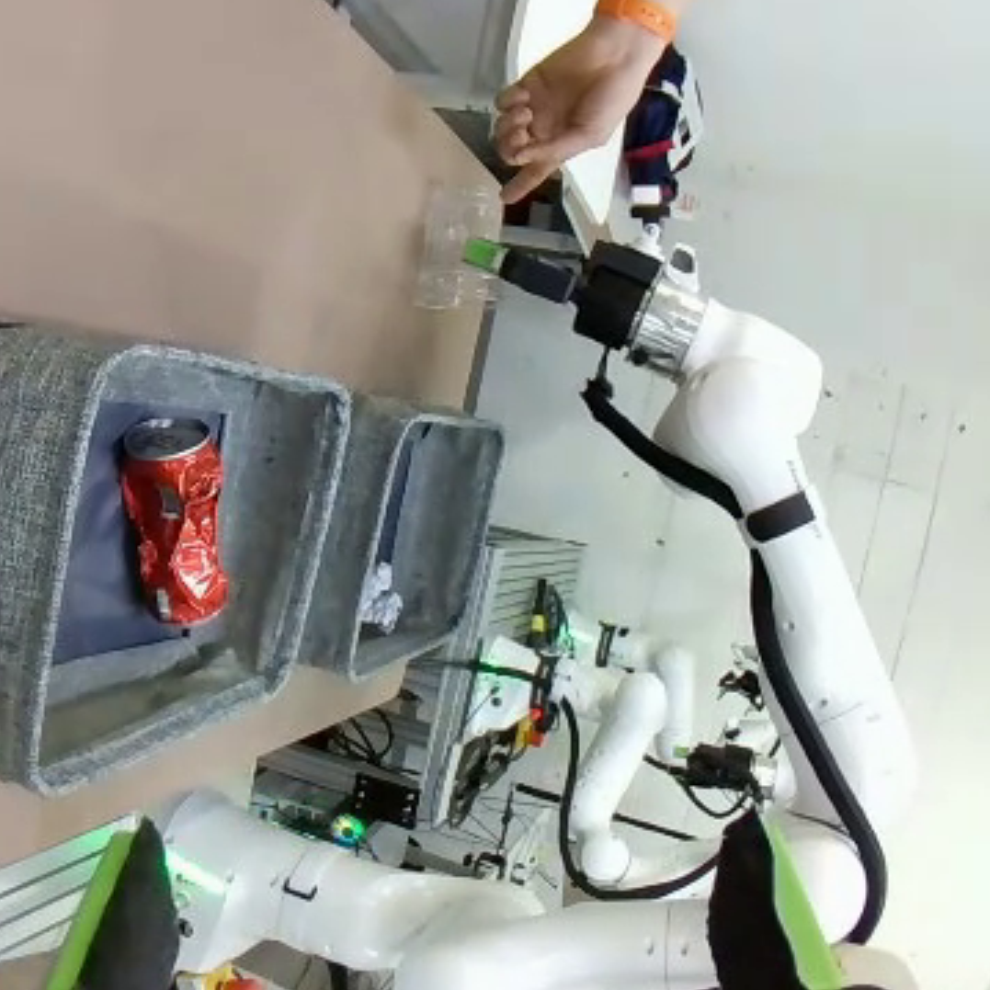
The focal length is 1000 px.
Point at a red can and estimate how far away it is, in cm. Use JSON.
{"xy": [172, 472], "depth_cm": 55.4}
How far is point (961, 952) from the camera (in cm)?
318.7
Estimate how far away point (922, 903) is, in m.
3.248
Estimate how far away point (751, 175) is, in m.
3.379
